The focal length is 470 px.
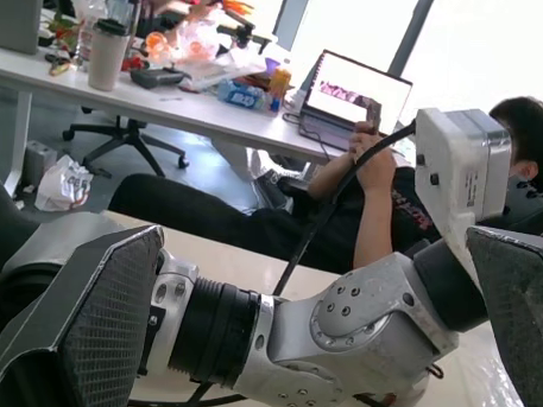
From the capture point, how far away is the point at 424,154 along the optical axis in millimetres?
210

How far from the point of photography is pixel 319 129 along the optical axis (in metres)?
1.481

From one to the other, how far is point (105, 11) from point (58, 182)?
2.272 ft

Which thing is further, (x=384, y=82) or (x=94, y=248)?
(x=384, y=82)

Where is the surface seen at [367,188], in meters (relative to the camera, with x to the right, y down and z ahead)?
(0.206, -0.033, 1.001)

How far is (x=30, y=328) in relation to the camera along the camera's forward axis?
0.207 ft

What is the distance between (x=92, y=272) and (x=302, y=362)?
7.62 inches

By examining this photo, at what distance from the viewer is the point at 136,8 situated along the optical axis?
4.303ft

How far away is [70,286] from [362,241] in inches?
36.01

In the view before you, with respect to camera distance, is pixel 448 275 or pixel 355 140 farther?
pixel 355 140

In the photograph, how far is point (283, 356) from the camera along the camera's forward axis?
249mm

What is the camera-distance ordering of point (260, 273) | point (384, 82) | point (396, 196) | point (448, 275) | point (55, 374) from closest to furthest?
point (55, 374) < point (448, 275) < point (260, 273) < point (396, 196) < point (384, 82)

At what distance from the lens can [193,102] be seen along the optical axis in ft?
4.288

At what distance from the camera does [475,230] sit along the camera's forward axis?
4.12 inches

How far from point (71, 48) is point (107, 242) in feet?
4.410

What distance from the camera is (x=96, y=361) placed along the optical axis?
0.071 metres

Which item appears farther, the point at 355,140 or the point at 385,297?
the point at 355,140

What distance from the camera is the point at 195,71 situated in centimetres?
142.4

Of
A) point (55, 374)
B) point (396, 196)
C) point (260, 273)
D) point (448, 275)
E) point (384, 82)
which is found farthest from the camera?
point (384, 82)

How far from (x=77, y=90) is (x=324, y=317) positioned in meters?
1.027

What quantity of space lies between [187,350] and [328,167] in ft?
3.348

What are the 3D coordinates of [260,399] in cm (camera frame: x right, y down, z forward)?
(-0.6, 11.2, 25.9)

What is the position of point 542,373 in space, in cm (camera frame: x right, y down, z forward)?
(4.4, 2.8, 7.3)
